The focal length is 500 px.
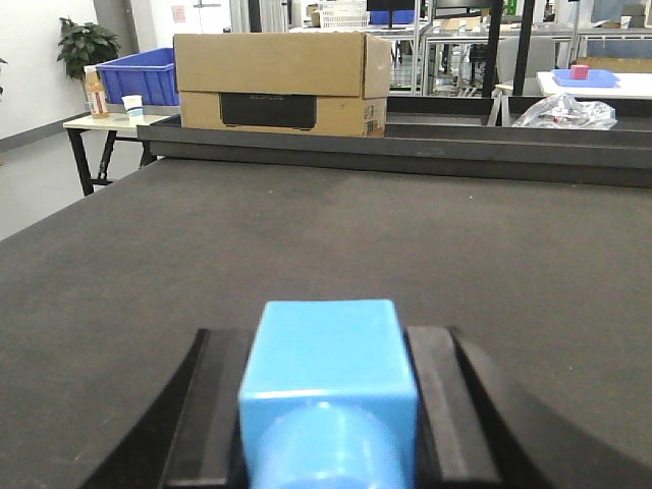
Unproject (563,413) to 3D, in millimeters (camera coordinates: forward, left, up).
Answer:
(479, -226, -173)

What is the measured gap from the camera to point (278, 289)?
2.284 ft

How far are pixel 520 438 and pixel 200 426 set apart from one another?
5.1cm

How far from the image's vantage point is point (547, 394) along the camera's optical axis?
0.501m

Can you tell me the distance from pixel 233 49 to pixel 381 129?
392mm

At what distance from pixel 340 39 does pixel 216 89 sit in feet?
1.044

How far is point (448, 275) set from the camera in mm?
712

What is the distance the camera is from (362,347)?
3.92 inches

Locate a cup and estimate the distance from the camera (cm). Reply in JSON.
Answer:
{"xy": [131, 102], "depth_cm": 179.7}

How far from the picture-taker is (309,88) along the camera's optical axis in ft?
3.624

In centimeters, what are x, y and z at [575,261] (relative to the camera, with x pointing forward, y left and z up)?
(73.2, -36.1, -4.7)

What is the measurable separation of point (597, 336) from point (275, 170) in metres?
0.751

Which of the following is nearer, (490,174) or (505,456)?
(505,456)

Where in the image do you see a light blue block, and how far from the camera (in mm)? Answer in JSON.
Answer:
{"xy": [328, 363], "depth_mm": 95}

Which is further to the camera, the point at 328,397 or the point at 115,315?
the point at 115,315

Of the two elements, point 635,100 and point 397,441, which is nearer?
point 397,441

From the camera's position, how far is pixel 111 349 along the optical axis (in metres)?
0.589

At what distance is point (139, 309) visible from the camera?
2.172ft

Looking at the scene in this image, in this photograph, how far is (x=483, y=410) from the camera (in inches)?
3.42
